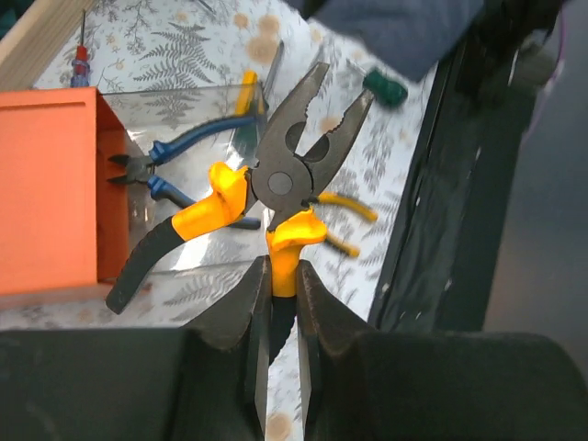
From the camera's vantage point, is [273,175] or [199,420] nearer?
[199,420]

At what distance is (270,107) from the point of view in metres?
0.47

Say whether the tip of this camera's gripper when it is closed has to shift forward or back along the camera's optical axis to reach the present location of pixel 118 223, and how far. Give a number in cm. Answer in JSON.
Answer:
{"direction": "forward", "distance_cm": 18.8}

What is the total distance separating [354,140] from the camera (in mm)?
126

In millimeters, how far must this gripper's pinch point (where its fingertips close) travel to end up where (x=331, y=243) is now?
283

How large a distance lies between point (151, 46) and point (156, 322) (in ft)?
1.16

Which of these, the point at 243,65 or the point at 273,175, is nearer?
the point at 273,175

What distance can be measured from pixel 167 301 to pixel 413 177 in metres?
0.34

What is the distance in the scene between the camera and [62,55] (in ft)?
1.50

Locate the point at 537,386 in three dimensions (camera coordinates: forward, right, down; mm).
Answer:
(31, 22, 14)

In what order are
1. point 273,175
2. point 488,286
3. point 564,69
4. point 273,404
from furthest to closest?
point 564,69, point 488,286, point 273,404, point 273,175

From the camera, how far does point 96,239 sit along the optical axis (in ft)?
0.88

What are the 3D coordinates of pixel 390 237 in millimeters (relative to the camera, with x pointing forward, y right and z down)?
(443, 128, 17)

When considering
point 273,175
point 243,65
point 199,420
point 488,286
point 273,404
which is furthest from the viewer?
point 243,65

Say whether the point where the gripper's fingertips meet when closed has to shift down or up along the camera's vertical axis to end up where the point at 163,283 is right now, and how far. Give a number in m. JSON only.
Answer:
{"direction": "down", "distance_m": 0.049}

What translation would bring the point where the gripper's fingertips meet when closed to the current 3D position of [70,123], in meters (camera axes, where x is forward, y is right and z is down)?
(0.137, -0.172, -0.098)

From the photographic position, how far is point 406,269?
1.433 ft

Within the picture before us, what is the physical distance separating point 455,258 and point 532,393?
454 millimetres

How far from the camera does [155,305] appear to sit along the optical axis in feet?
1.31

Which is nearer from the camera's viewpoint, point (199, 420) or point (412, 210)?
point (199, 420)

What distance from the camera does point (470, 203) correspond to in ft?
1.51

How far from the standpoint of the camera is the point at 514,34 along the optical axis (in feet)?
1.52

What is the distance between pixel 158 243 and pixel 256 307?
66 mm

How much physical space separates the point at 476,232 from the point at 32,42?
583 mm

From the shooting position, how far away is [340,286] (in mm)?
423

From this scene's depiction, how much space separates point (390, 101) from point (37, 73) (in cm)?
44.4

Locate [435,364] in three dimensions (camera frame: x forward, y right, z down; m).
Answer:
(0.032, 0.013, 0.012)
